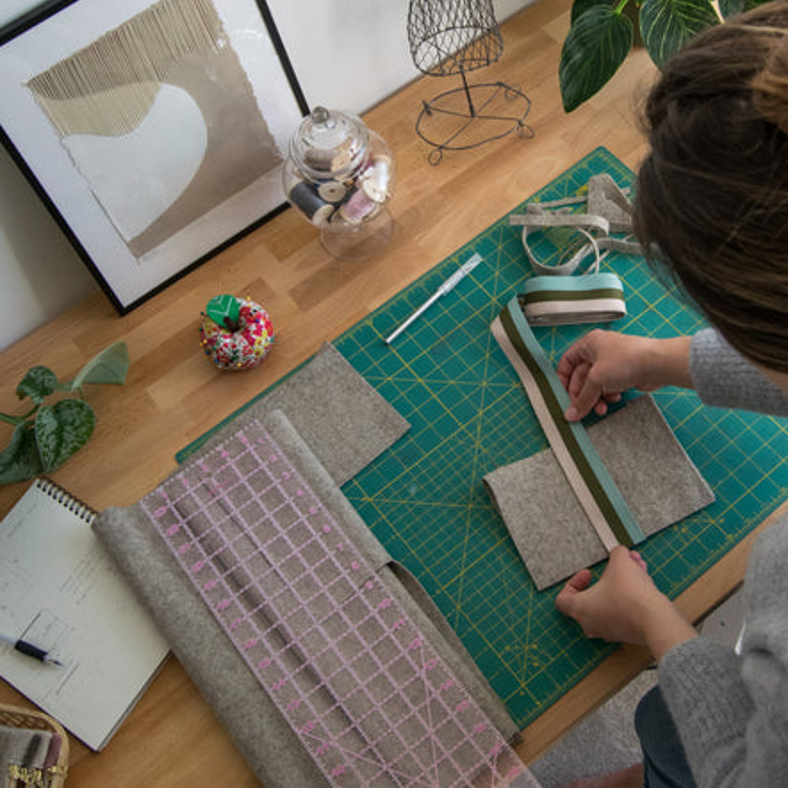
(1) distance the wire mannequin dress form @ (453, 22) and the green cutting mat @ (501, 432)
Solution: Approx. 0.59 m
(2) Range to the glass jar with lid @ (341, 180)?
Solution: Approx. 1.79 m
(3) I need to know which is nearer the camera, the spot at pixel (357, 318) or the gray wool felt piece @ (255, 701).
Solution: The gray wool felt piece @ (255, 701)
(4) depth from camera for the spot at pixel (291, 312)
Solution: Approx. 1.83 m
(5) How far apart are the gray wool felt piece @ (255, 701) and the glass jar with lid @ (341, 180) in real space, point to point?
Solution: Approx. 0.65 m
(6) depth from camera for the wire mannequin dress form @ (453, 22)
Solution: Approx. 1.92 m
(7) From the spot at pixel (291, 312), how far is the spot at pixel (357, 318)?
Solution: Approx. 0.09 m
(8) Is it more than 3.7 m from the camera to the green cutting mat @ (501, 432)? Yes or no?
Solution: No
